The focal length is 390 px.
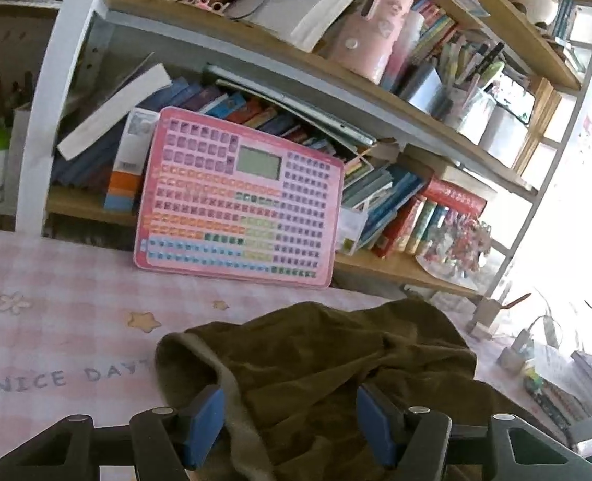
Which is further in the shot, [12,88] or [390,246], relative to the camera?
[390,246]

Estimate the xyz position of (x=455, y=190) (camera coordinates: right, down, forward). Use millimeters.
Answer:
(343, -115, 795)

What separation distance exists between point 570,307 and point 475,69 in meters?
1.31

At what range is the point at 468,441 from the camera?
0.08 m

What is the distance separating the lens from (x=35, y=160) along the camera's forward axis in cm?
39.4

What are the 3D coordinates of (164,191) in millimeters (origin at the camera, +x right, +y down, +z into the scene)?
(-164, -65, 471)

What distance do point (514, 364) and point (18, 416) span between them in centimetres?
74.6

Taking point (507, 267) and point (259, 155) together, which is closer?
point (259, 155)

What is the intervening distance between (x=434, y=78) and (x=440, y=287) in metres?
0.43

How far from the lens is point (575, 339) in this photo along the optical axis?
1.21m

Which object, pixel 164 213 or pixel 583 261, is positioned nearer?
pixel 164 213

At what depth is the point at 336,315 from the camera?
0.46m

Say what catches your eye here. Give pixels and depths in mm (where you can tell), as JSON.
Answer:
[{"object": "pink keyboard toy", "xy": [237, 199], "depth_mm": 529}, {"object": "olive-green garment", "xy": [332, 372], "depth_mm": 353}, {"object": "crowded bookshelf", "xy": [394, 111]}, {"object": "pink checked table mat", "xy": [2, 346], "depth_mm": 253}]

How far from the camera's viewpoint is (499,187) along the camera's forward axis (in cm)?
87.1

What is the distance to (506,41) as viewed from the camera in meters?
0.66

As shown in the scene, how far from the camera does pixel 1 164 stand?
43.1 cm

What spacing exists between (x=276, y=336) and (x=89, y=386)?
0.612 ft

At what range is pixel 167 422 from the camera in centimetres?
8.9
